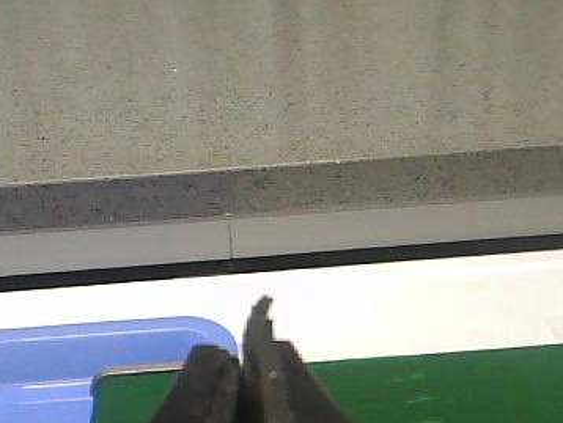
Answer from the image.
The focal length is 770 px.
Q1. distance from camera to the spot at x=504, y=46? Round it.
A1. 73cm.

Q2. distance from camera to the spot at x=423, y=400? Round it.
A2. 40cm.

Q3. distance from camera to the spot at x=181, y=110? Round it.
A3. 64cm.

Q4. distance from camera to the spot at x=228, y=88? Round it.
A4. 67cm.

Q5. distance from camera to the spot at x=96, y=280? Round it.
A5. 61cm.

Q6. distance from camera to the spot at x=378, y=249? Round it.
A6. 61cm.

